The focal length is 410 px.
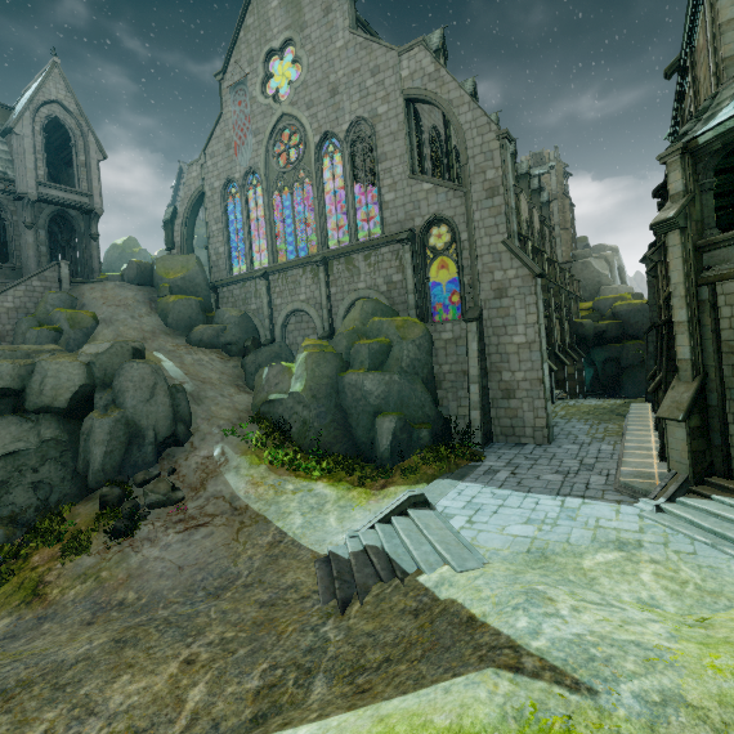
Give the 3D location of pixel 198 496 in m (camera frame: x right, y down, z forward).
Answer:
(-6.07, 4.66, 15.36)

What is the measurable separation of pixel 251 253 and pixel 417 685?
88.8 ft

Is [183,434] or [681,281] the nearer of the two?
[681,281]

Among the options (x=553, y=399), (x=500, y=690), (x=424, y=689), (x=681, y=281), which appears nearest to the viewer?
(x=500, y=690)

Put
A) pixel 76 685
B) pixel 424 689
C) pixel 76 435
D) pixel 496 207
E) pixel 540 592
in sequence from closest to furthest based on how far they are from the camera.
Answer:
pixel 424 689
pixel 540 592
pixel 76 685
pixel 76 435
pixel 496 207

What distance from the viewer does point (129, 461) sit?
16412 mm

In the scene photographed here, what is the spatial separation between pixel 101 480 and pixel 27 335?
1301cm

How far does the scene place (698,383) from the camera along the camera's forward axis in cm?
1031

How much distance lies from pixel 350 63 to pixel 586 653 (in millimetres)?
27059

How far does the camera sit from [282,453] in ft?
57.9

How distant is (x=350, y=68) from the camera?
22.5m

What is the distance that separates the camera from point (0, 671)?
865cm

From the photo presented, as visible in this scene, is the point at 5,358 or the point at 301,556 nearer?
the point at 301,556

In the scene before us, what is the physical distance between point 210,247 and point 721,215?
31.4m

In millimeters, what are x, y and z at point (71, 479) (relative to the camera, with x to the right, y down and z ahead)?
(-11168, 4233, 16201)

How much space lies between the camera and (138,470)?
54.1ft

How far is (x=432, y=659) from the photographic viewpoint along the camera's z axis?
5776 mm

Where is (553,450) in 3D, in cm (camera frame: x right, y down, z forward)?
(780, 343, 1705)

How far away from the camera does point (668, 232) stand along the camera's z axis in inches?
419

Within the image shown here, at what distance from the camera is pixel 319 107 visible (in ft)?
78.3

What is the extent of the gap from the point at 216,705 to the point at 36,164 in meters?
32.8

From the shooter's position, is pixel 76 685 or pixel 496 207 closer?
pixel 76 685

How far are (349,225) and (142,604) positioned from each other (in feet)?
62.9
